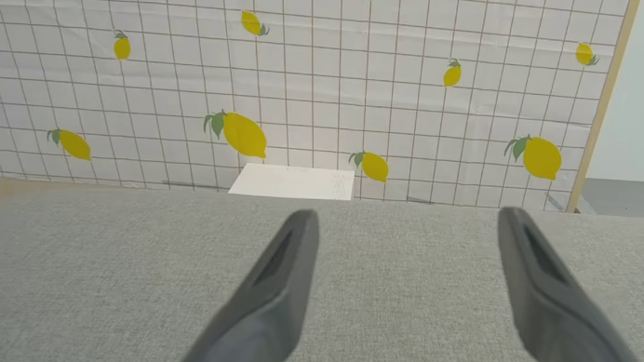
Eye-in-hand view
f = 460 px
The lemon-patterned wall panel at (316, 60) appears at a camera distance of 829 mm.
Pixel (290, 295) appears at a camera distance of 87 mm.
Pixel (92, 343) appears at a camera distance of 262 mm.
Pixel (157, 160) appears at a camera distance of 977 mm.
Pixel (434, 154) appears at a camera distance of 884 mm.
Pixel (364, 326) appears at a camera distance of 261 mm.
